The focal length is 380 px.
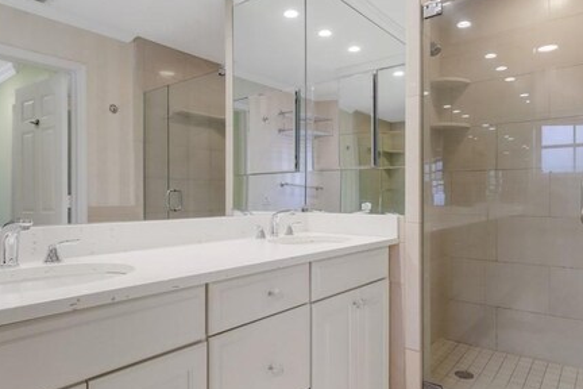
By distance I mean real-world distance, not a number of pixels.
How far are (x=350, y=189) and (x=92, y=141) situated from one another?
1.22m

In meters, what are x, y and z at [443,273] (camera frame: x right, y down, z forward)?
(0.86, 0.45, 2.10)

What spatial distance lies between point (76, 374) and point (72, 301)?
15 cm

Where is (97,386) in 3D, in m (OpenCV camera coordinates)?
(-0.38, 0.38, 0.77)

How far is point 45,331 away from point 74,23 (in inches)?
40.2

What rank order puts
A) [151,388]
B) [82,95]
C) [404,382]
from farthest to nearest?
[404,382] → [82,95] → [151,388]

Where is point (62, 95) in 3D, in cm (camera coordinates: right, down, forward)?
(-72, -31, 127)

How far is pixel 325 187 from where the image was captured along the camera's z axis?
7.02 ft

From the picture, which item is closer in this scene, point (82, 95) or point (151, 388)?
point (151, 388)

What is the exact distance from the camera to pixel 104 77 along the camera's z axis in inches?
53.9

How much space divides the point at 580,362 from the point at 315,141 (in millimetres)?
1949

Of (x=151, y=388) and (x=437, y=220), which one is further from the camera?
(x=437, y=220)

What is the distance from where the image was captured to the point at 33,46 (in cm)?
122

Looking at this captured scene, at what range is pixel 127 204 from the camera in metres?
1.41

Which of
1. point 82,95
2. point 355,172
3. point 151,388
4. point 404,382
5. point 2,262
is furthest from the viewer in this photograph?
point 355,172

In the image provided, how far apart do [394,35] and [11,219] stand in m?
1.71

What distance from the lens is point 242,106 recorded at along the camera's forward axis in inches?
75.3

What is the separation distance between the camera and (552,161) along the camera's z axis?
209 cm

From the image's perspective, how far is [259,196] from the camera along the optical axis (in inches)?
78.4

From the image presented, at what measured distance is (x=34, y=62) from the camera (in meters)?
1.22

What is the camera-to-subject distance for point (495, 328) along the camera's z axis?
229 centimetres

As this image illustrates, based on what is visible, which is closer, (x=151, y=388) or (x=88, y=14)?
(x=151, y=388)

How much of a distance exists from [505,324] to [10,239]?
251 centimetres
